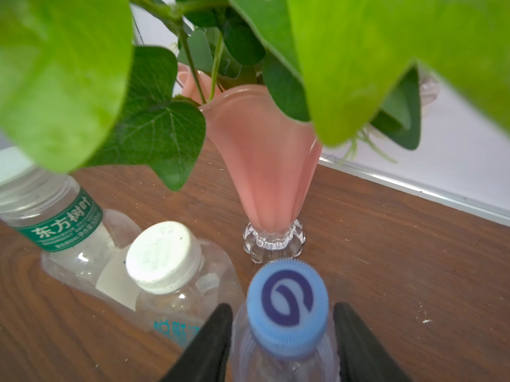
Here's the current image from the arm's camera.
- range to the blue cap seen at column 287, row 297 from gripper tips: 0.014 metres
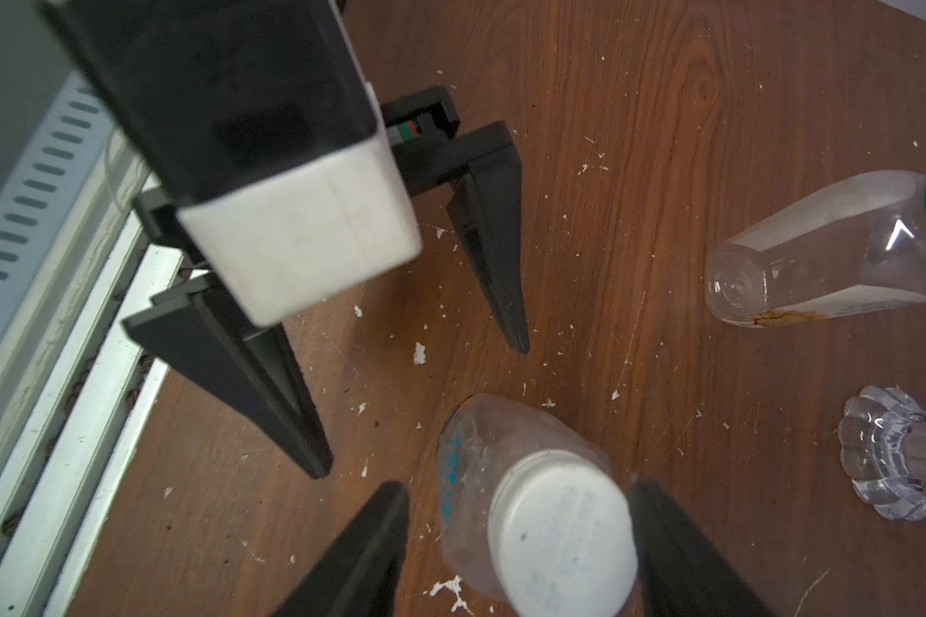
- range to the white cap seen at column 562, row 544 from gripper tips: 0.029 metres
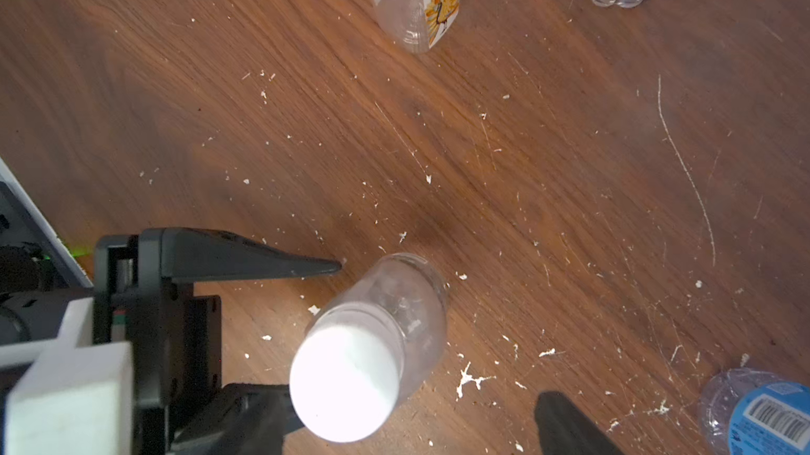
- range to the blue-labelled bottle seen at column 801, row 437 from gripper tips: 0.243 metres
